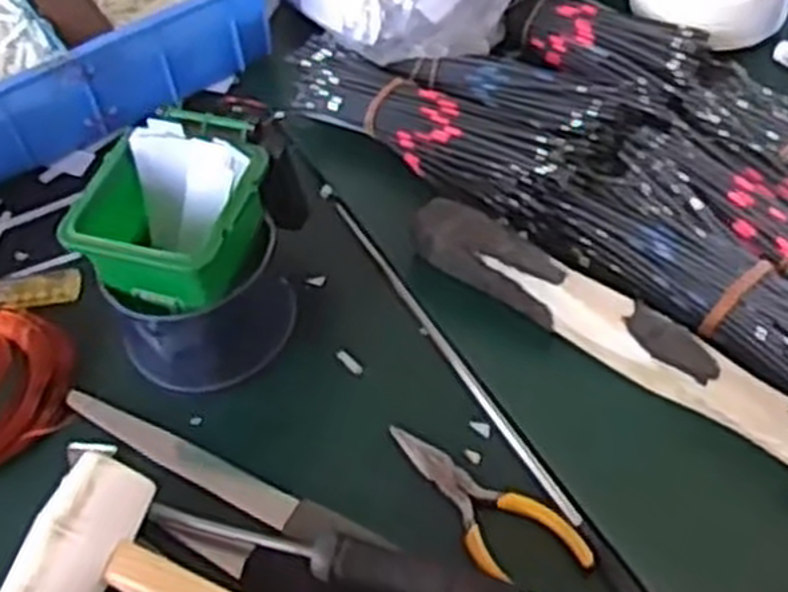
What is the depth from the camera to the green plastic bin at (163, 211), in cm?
55.4
